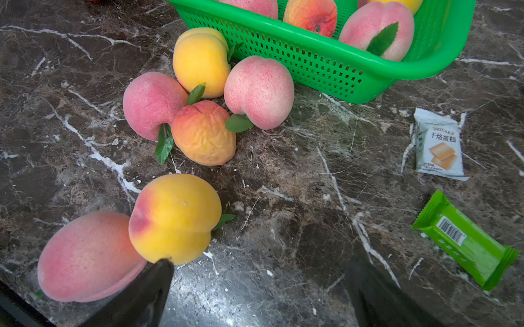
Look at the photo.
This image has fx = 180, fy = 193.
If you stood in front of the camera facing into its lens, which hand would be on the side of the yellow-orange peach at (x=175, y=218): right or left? Right.
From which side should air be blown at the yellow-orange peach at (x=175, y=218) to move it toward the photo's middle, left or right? Left.
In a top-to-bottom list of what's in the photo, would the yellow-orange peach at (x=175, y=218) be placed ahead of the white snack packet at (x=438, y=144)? No.
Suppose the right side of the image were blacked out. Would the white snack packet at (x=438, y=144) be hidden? Yes.
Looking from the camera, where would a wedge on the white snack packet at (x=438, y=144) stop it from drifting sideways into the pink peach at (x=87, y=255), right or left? Left.
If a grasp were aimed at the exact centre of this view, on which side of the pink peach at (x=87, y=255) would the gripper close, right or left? Right.
